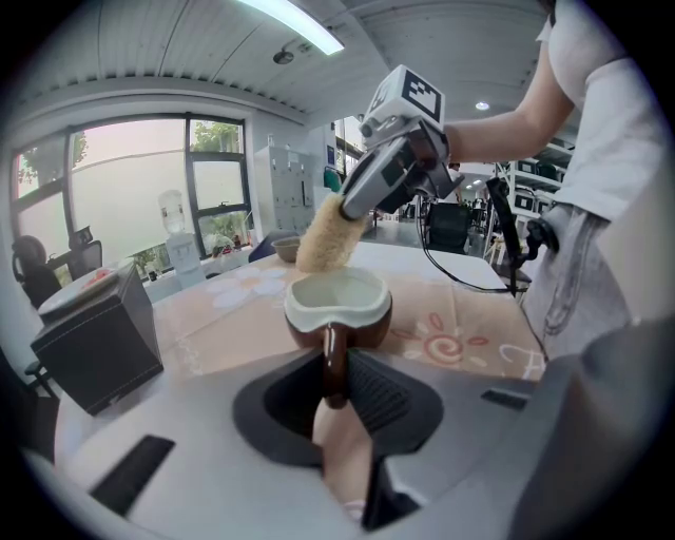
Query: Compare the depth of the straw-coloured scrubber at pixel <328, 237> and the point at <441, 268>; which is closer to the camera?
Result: The straw-coloured scrubber at pixel <328, 237>.
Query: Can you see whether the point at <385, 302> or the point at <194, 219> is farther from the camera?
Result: The point at <194, 219>.
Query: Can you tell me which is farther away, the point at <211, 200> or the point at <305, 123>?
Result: The point at <305, 123>.
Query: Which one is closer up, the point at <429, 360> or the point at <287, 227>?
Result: The point at <429, 360>.
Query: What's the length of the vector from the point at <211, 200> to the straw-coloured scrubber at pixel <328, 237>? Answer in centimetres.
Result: ~266.5 cm.
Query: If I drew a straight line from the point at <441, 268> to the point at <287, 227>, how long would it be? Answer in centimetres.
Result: ~228.7 cm.
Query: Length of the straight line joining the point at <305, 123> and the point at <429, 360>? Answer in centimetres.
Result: ~388.5 cm.
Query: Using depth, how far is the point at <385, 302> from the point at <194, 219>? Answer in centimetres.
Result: ~265.8 cm.
